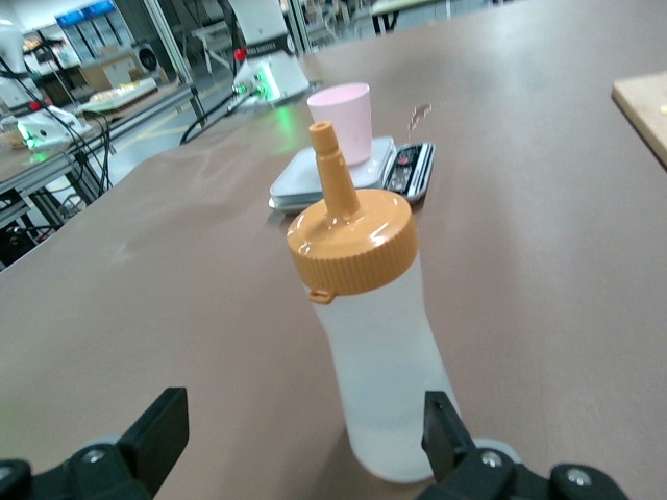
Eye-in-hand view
> In the image from the wrist camera, what shift lines the gripper up on the bottle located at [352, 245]? [m]
0.017 right, then 0.064 up
> In the image from the wrist camera, what shift lines the gripper up on the cup? [m]
0.020 right, then 0.191 up
> How far forward of the tool tip is the cup, along the tool axis? [m]
0.318
> What's the distance from my viewpoint to the bottle? [m]
0.147
